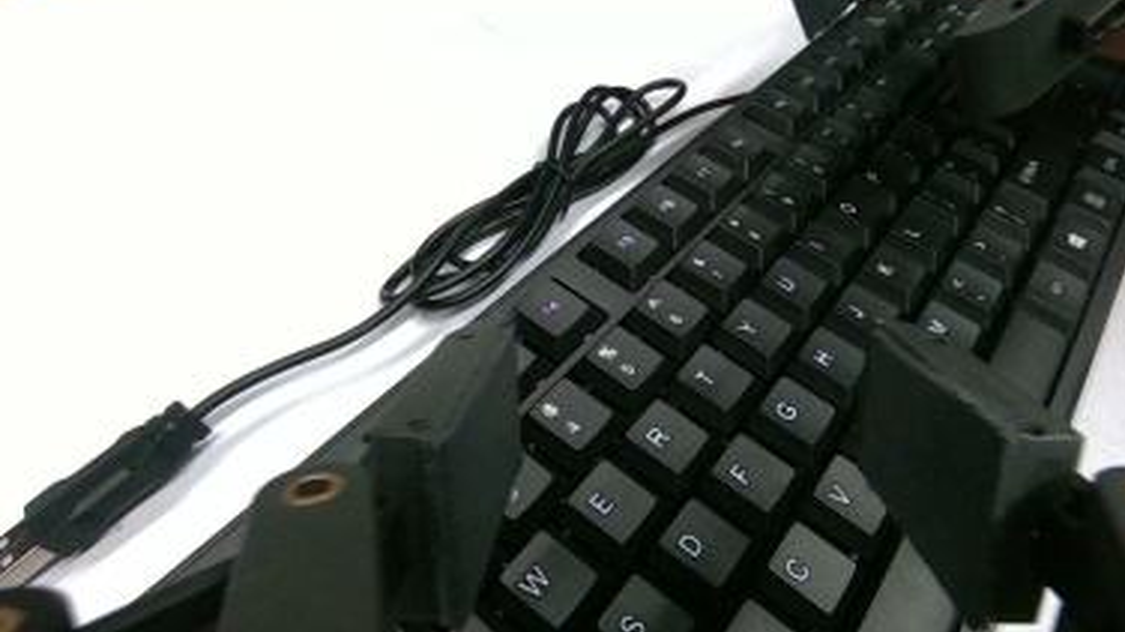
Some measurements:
Operator: Planning a pinch grasp on the letter key at (704, 414): how wide is it? Reply in plain English.
Robot: The estimated width of the letter key at (704, 414) is 1.5 cm.
